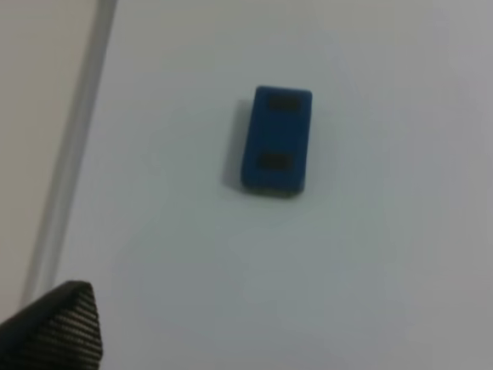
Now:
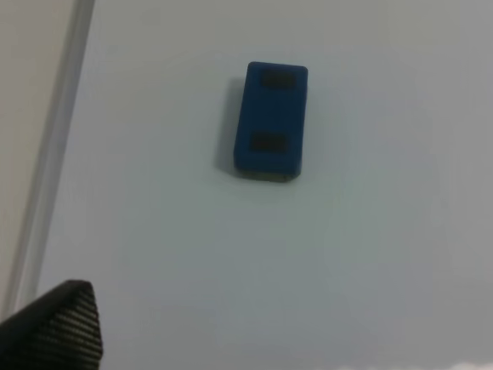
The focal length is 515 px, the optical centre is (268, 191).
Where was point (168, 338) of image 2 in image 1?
[176, 347]
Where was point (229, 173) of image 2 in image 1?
[236, 189]
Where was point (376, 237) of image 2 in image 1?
[376, 253]
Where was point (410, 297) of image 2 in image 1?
[409, 311]
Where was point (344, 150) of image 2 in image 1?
[346, 168]
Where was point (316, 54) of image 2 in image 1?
[321, 77]
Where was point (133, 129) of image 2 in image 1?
[145, 146]
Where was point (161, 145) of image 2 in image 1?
[171, 161]
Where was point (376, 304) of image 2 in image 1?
[376, 317]
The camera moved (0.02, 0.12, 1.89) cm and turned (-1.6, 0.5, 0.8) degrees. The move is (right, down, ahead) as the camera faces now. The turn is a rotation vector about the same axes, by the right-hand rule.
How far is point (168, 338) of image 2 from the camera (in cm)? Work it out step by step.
In image 1: (176, 347)
Lens distortion: small
Without the rotation = (176, 347) rotated by (1.6, -0.5, -0.8) degrees = (174, 333)
Shift in x = 174 - 168 = 6 px, too small to triangulate
Depth ≈ 36.3 cm
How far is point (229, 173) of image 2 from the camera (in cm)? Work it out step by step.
In image 1: (236, 189)
Lens distortion: small
Without the rotation = (236, 189) rotated by (1.6, -0.5, -0.8) degrees = (231, 175)
Shift in x = 231 - 229 = 2 px, too small to triangulate
Depth ≈ 42.9 cm
